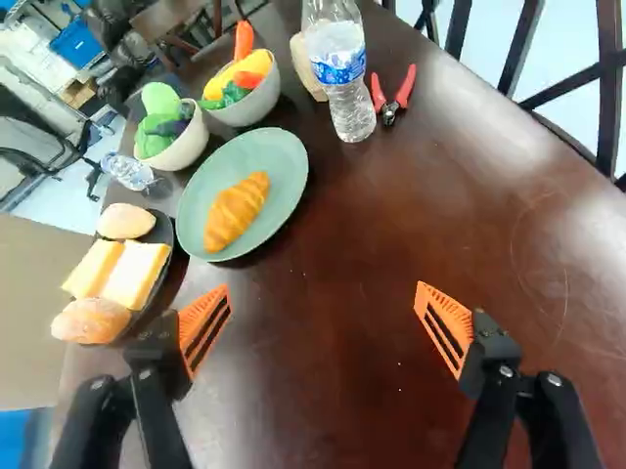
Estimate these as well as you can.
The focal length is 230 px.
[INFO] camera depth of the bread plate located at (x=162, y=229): 420mm
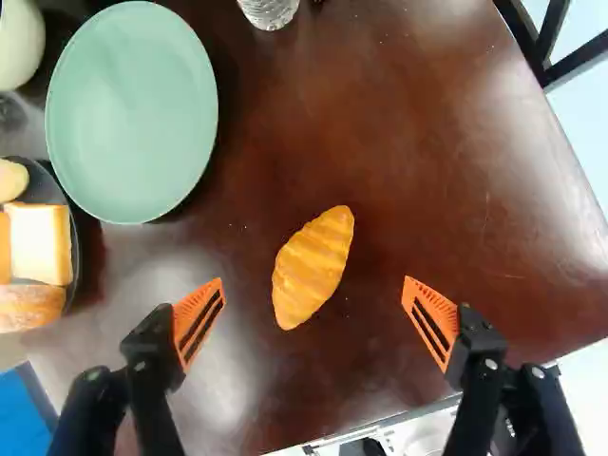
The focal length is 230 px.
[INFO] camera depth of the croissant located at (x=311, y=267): 208mm
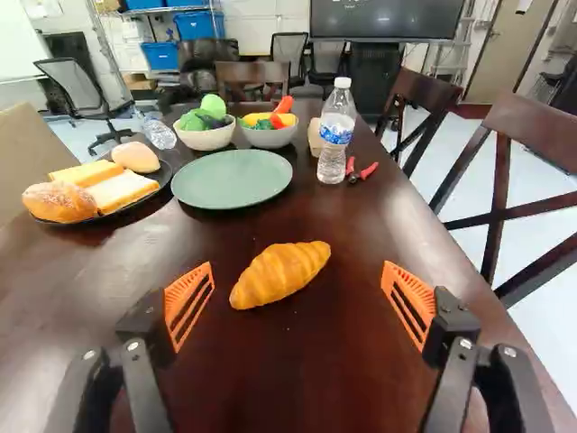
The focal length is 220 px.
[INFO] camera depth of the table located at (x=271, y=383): 196mm
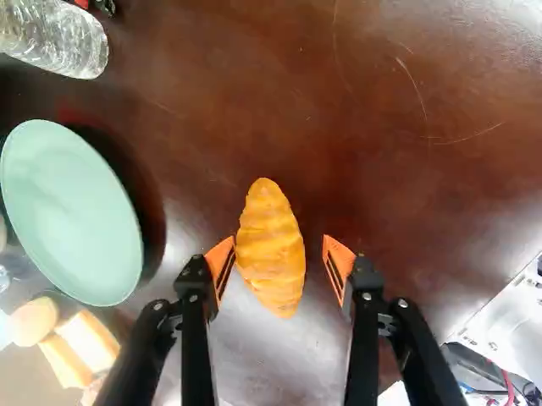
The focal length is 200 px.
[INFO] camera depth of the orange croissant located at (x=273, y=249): 167mm
